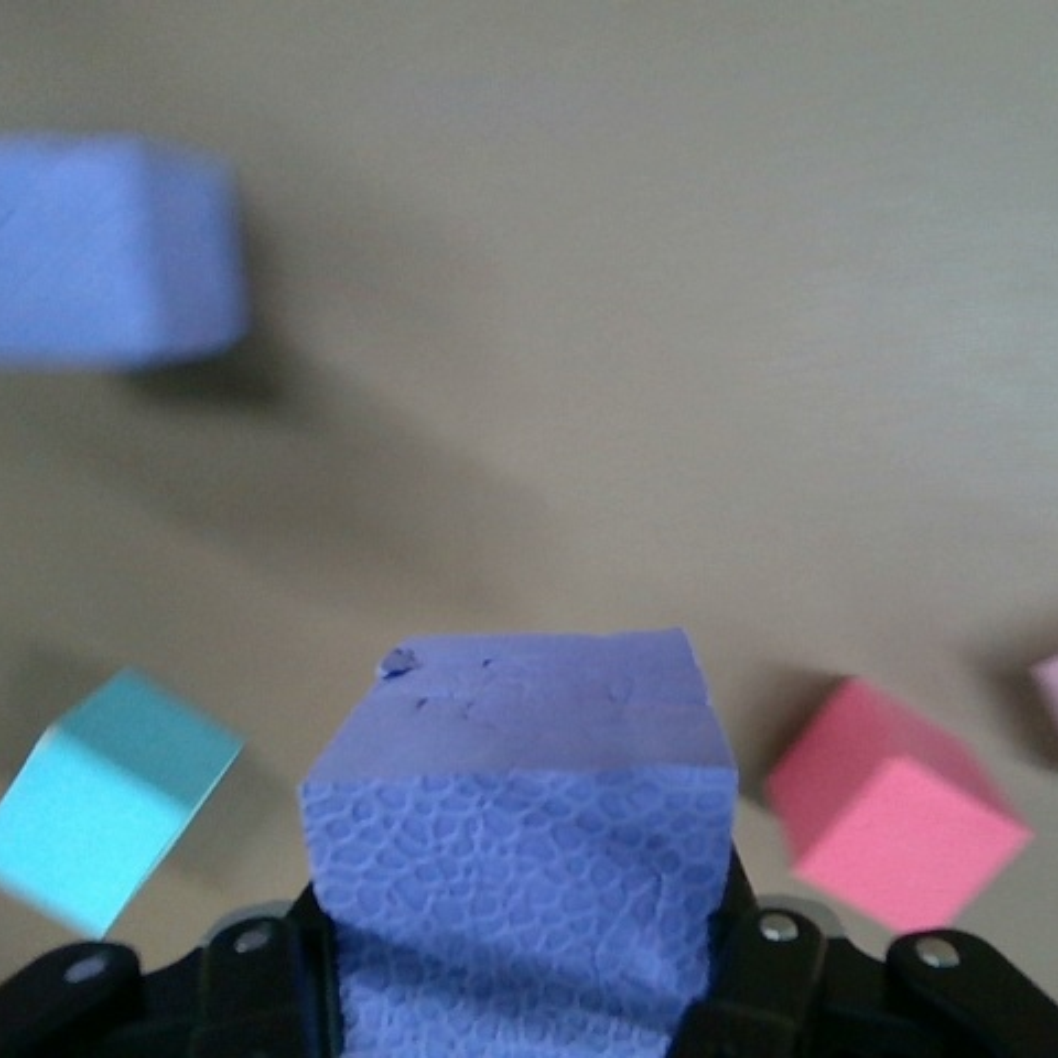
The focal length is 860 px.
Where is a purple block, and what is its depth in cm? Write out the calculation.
Location: (519, 803)
Opposite edges: (310, 846), (730, 842)
Span in the image = sqrt((730 - 310)**2 + (846 - 842)**2) = 420 px
Physical span ~ 5.8 cm
Distance from the camera = focal length * physical span / span in the image = 860 * 5.8 / 420 = 11.9 cm
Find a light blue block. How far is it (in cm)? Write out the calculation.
Location: (117, 776)
Opposite edges: (32, 755), (169, 848)
Span in the image = sqrt((169 - 32)**2 + (848 - 755)**2) = 166 px
Physical span ~ 5.9 cm
Distance from the camera = focal length * physical span / span in the image = 860 * 5.9 / 166 = 30.6 cm
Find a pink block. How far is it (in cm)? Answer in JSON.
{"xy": [902, 827], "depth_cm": 29.9}
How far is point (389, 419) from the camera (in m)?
0.320
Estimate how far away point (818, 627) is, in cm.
34.0
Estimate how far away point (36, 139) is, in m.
0.295
